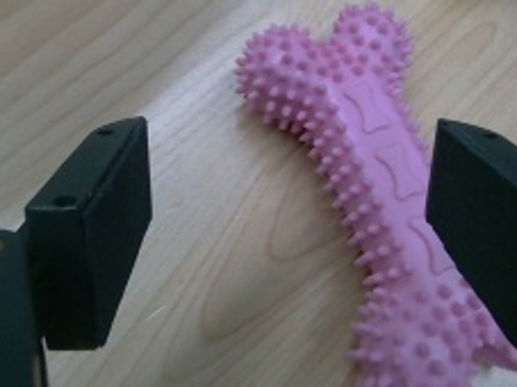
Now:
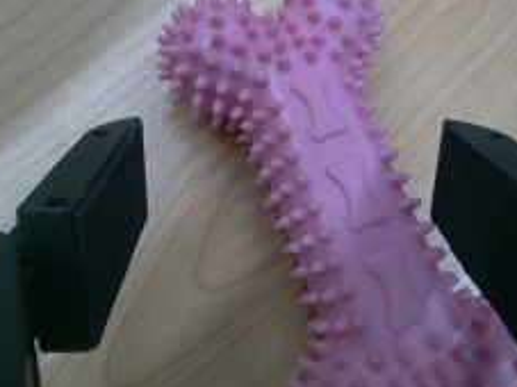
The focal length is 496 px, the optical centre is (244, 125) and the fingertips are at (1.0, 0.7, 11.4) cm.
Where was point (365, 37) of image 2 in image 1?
[399, 56]
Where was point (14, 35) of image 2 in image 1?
[115, 63]
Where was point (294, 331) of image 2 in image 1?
[353, 290]
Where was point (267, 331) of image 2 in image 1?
[330, 292]
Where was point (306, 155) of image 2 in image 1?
[359, 143]
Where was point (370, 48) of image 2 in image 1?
[403, 65]
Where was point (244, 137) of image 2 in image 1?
[306, 136]
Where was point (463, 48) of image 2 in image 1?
[478, 67]
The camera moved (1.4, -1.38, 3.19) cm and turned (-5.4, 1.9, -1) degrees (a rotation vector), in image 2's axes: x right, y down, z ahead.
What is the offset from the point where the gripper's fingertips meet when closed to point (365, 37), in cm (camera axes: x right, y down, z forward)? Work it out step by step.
In image 1: (399, 56)
Lens distortion: small
With the camera's turn undone = (399, 56) rotated by (5.4, -1.9, 1) degrees = (385, 11)
Disparity in y = 11 - 37 = -26 px
Pixels from centre = 11 - 125 = -114 px
Depth = (focal length * move down - pixels from centre * move ahead) / disparity = (496 * (-1.38) - (-114) * 3.19) / (-26) = (-684.48 - (-363.66)) / (-26) = -320.82 / (-26) = 12.3 cm
Right of the camera = (x - centre x) * depth / focal length = (365 - 244) * 12.3 / 496 = 3.0 cm
Down from the camera = (y - centre y) * depth / focal length = (37 - 125) * 12.3 / 496 = -2.2 cm
Offset = (right, down, depth) - fingertips = (3.0, -2.2, 12.3) - (1.0, 0.7, 11.4) = (2.0, -2.9, 0.9) cm
If I closed now, would that point be between the fingertips? no
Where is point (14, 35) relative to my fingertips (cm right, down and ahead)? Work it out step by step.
In image 1: (115, 63)
Lens distortion: small
With the camera's turn undone = (115, 63) rotated by (5.4, -1.9, 1) degrees = (96, 12)
Disparity in x = 96 - 14 = 82 px
Pixels from centre = 96 - 244 = -148 px
Depth = (focal length * move right - pixels from centre * move ahead) / disparity = (496 * 1.4 - (-148) * 3.19) / 82 = (694.4 - (-472.12)) / 82 = 1166.52 / 82 = 14.2 cm
Right of the camera = (x - centre x) * depth / focal length = (14 - 244) * 14.2 / 496 = -6.6 cm
Down from the camera = (y - centre y) * depth / focal length = (35 - 125) * 14.2 / 496 = -2.6 cm
Offset = (right, down, depth) - fingertips = (-6.6, -2.6, 14.2) - (1.0, 0.7, 11.4) = (-7.6, -3.3, 2.8) cm
If I closed now, would that point be between the fingertips? no
